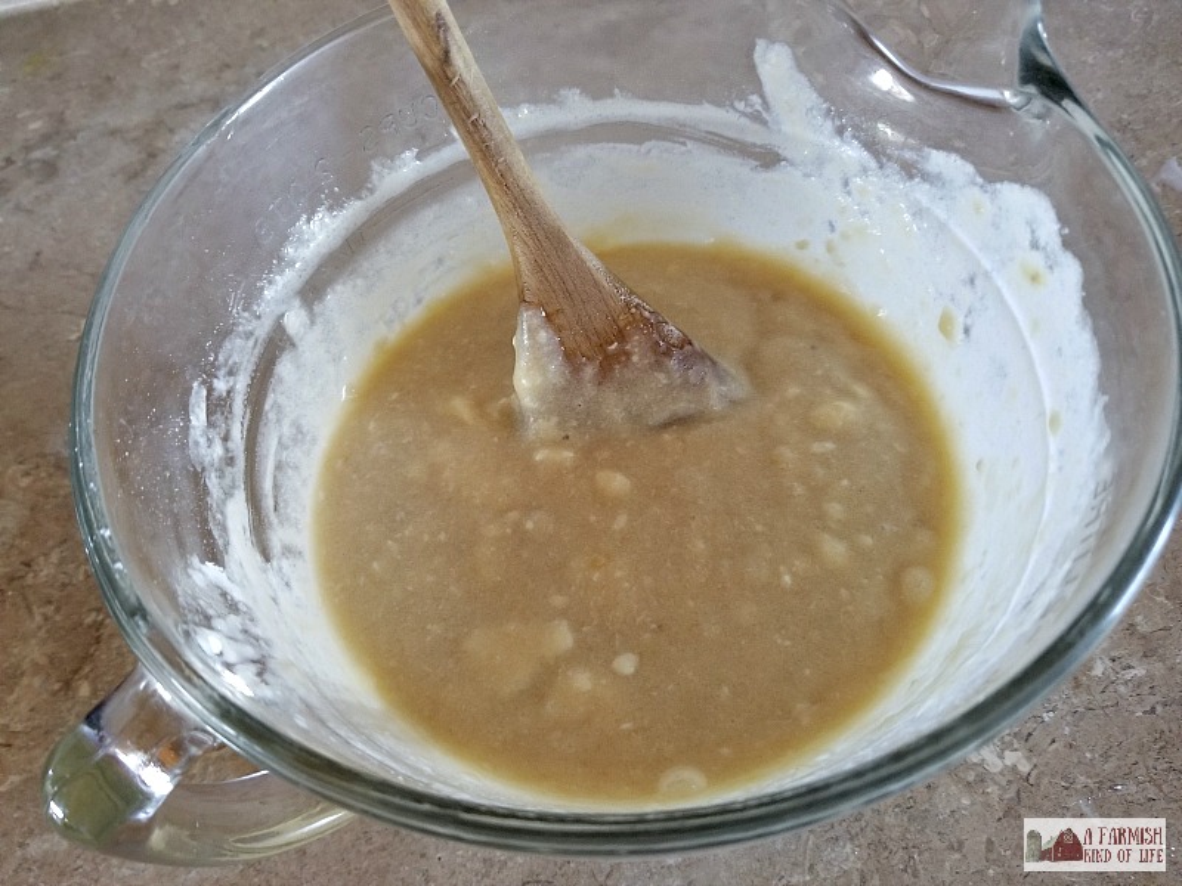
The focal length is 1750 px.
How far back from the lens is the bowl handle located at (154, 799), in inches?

12.6 inches.

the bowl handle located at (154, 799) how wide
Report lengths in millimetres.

27 millimetres.

